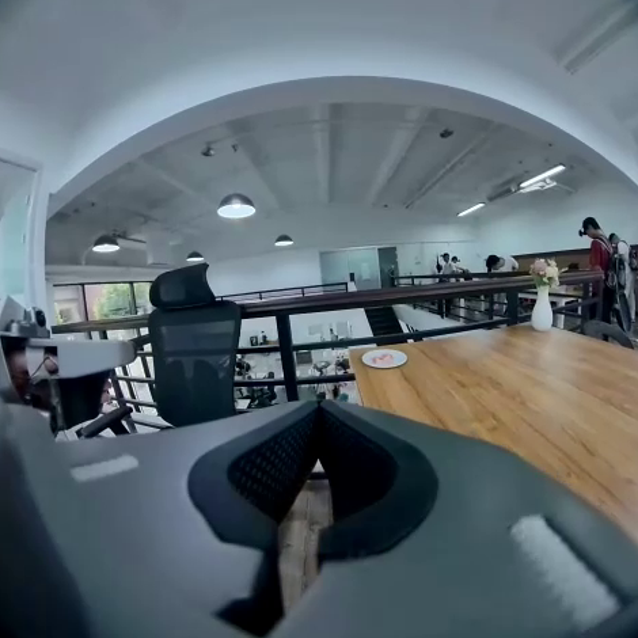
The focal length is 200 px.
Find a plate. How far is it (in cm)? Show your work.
Position in the image: (384, 359)
Opposite edges: (361, 359), (406, 359)
Apparent size = 406 - 361 = 45 px
True size ≈ 15.5 cm
Distance = focal length * true size / apparent size = 200 * 15.5 / 45 = 68.9 cm
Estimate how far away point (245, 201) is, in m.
2.47
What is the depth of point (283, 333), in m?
0.95
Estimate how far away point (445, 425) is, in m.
0.33
